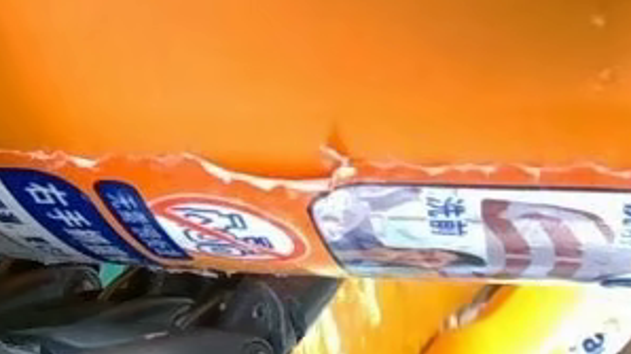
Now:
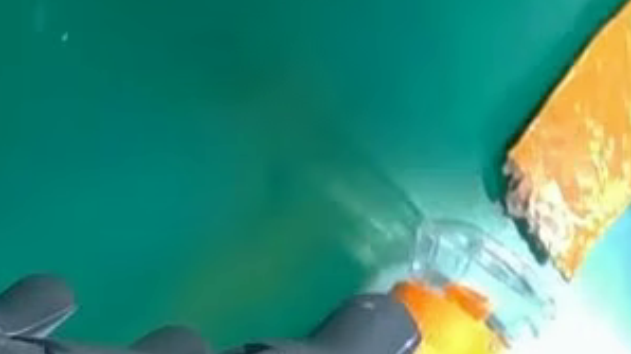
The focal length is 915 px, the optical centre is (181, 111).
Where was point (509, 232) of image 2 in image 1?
out of view
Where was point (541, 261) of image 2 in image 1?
out of view
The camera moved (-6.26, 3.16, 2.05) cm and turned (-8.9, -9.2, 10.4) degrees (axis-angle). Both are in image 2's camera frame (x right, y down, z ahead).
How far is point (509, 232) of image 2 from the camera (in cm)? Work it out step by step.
Same point in image 1: out of view, so can't triangulate
Depth by eye ≈ 44.5 cm
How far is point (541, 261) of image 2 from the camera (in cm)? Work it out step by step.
Same point in image 1: out of view, so can't triangulate
Depth by eye ≈ 47.2 cm
